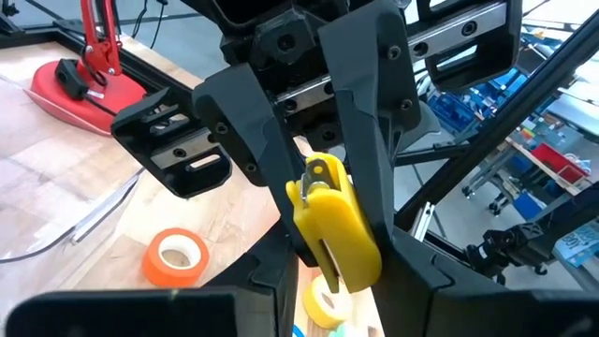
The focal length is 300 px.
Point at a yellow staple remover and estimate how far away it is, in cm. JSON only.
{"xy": [333, 225], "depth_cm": 7.4}
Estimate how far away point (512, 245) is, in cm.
63.3
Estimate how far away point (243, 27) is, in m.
0.130
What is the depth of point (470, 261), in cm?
69.7
